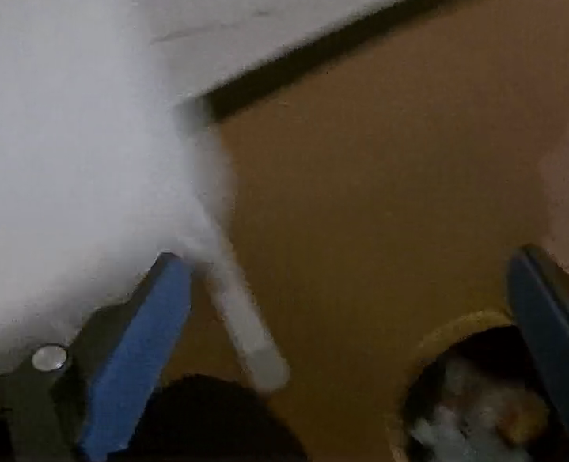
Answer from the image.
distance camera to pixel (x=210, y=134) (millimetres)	1014
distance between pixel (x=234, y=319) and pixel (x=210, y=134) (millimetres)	407
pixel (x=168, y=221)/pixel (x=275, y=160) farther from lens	pixel (x=275, y=160)
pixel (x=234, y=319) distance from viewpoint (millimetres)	825
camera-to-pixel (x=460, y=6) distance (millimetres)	997
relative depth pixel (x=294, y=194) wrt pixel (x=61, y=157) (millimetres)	699
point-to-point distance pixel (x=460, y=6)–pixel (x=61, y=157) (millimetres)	1062
